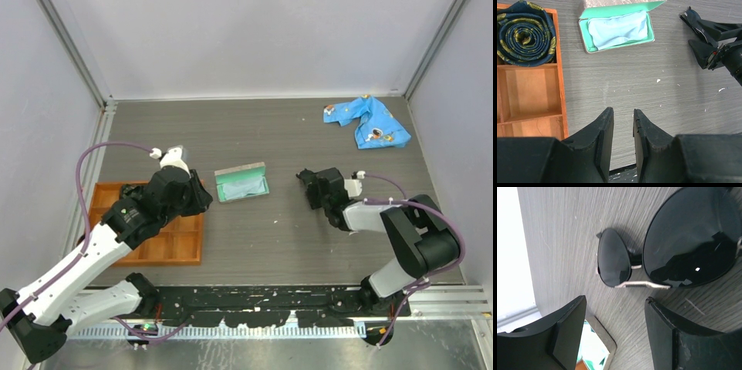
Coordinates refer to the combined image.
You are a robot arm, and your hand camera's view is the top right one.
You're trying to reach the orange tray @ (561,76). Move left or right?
left

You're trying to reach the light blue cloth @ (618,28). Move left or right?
left

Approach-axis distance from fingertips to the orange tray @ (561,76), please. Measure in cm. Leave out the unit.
11.0

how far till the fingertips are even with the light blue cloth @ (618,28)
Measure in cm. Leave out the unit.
24.4

